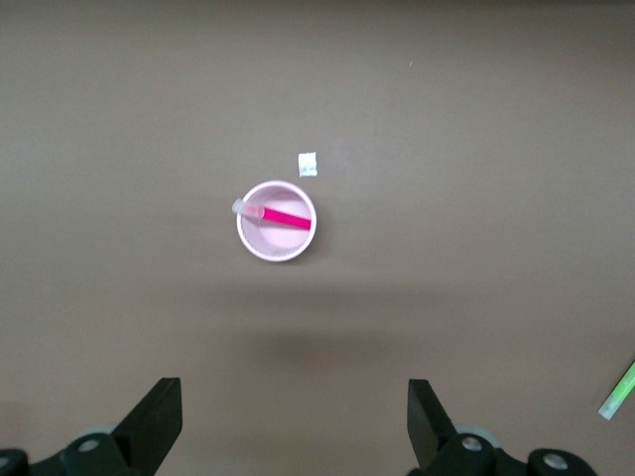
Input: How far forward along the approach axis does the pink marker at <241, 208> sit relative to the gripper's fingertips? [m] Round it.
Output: About 0.27 metres
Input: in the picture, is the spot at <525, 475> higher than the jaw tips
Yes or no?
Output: No
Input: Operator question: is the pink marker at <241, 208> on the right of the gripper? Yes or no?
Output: No
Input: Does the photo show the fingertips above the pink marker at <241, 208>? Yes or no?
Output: No
